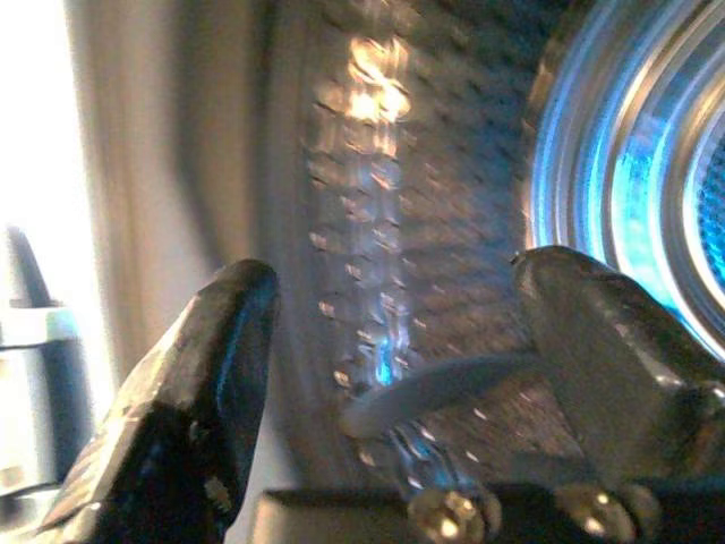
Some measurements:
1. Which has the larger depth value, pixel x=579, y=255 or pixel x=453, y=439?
pixel x=453, y=439
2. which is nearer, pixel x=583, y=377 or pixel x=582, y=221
pixel x=583, y=377
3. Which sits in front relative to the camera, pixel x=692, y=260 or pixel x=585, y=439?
pixel x=585, y=439
